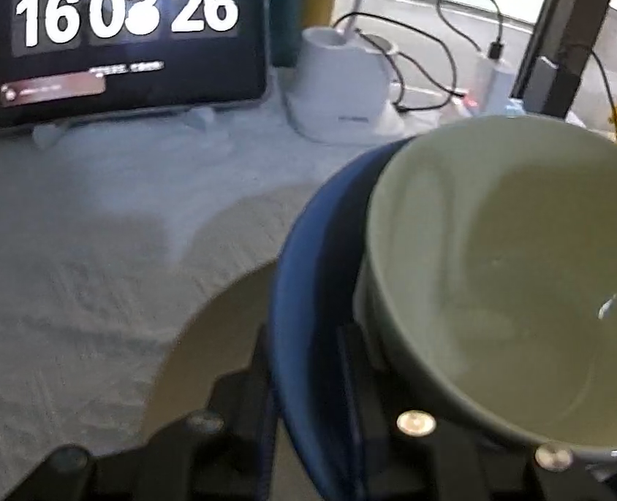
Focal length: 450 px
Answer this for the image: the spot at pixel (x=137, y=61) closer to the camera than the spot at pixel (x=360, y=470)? no
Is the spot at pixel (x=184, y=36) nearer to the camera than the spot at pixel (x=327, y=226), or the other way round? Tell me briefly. Closer: the spot at pixel (x=327, y=226)
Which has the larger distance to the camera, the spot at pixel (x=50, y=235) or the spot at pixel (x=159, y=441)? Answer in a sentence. The spot at pixel (x=50, y=235) is the farther one.
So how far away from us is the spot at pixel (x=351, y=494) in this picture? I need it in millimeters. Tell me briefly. Depth: 80 mm.
